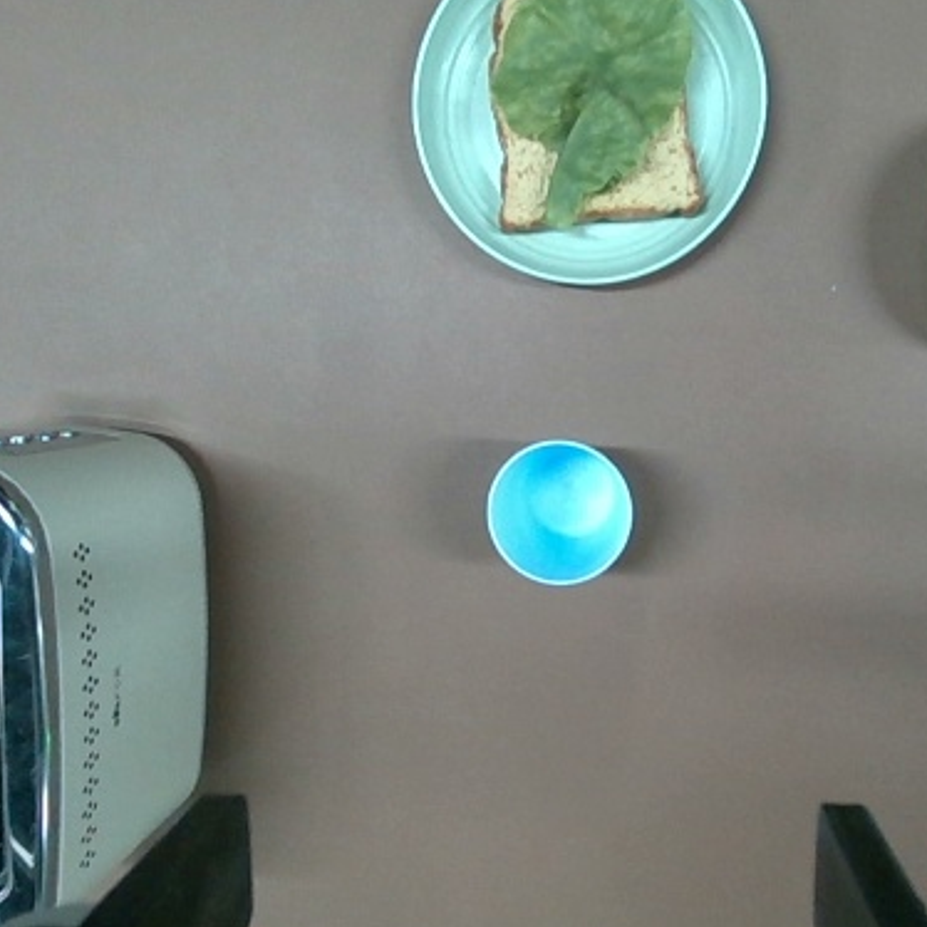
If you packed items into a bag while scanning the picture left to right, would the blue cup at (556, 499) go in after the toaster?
yes

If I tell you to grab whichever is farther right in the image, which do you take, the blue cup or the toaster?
the blue cup

